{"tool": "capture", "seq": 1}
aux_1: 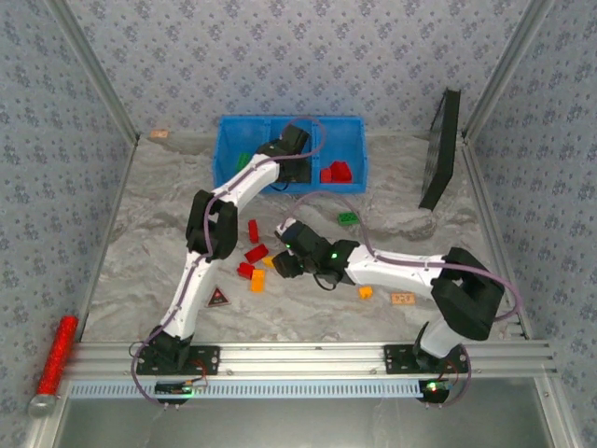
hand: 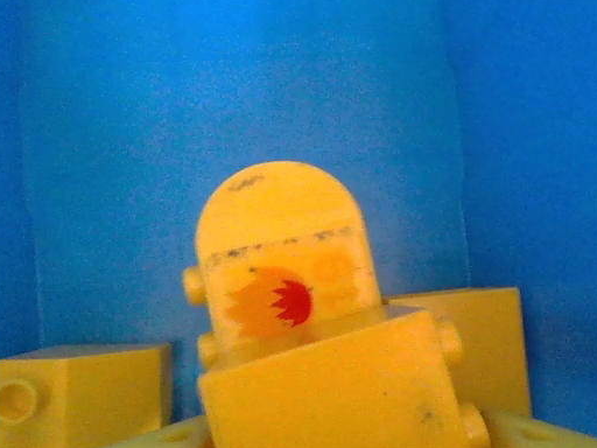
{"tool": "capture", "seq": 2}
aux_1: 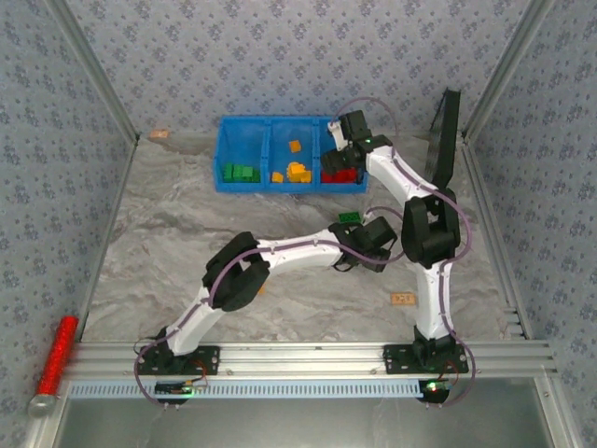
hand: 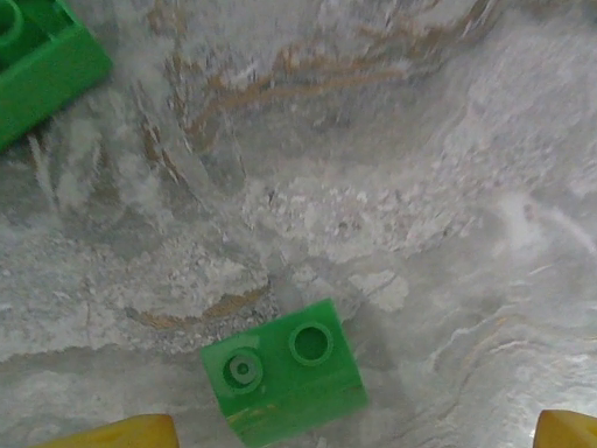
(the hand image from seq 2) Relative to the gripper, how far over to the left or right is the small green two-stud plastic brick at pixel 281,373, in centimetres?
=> Probably 1.6 centimetres to the left.
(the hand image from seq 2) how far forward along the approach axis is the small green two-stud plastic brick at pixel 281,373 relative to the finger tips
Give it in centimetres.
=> I'd say 1.1 centimetres.
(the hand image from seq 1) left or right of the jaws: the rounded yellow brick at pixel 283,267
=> For the rounded yellow brick at pixel 283,267, it's left.
